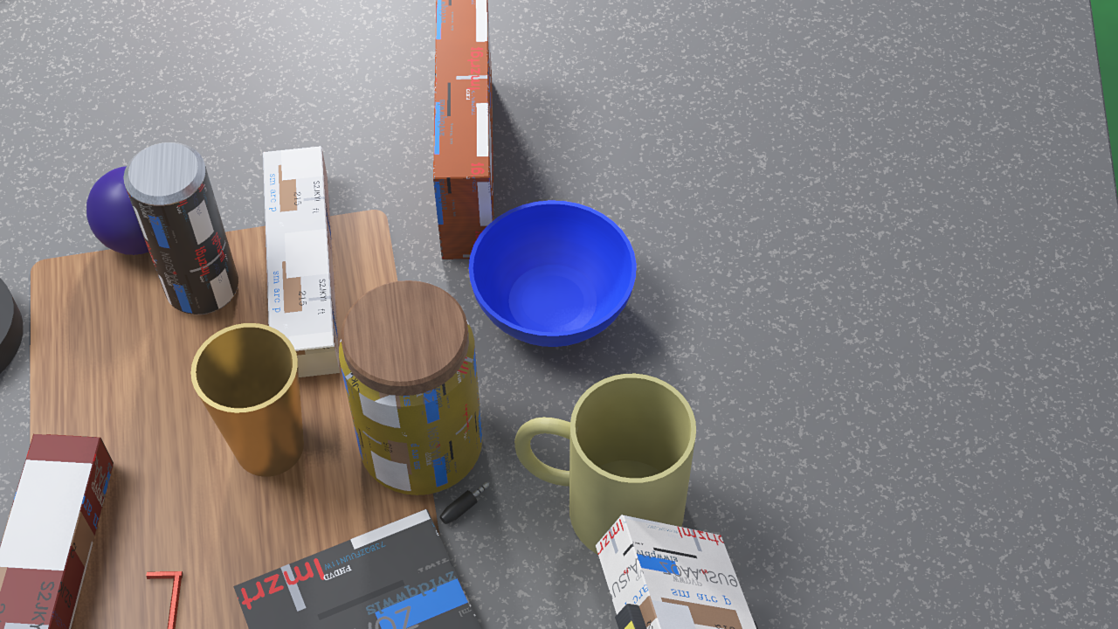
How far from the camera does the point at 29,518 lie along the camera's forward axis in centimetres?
96.4

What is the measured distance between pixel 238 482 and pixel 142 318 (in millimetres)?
157

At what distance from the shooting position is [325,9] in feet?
4.166

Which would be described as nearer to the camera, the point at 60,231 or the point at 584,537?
the point at 584,537

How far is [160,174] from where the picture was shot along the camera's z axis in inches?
39.19

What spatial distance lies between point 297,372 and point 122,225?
0.214 m

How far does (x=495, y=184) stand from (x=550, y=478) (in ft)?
0.894

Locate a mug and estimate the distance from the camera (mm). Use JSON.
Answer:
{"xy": [620, 445], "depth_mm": 1008}

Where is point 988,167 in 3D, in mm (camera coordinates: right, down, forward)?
(329, -113, 1174)

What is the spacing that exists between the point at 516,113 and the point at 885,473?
0.408 meters

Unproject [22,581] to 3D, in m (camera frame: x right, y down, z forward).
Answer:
(-0.330, 0.164, 0.940)

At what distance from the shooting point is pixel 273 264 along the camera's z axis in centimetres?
107.7

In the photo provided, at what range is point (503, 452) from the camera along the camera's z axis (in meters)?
1.034

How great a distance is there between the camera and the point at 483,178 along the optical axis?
104.8 centimetres

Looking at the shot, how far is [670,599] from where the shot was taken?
85.9 cm

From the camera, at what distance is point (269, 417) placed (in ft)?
3.114

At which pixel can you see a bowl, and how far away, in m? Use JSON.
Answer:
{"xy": [552, 273], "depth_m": 1.113}

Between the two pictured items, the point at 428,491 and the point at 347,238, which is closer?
the point at 428,491

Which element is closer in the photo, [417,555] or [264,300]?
[417,555]
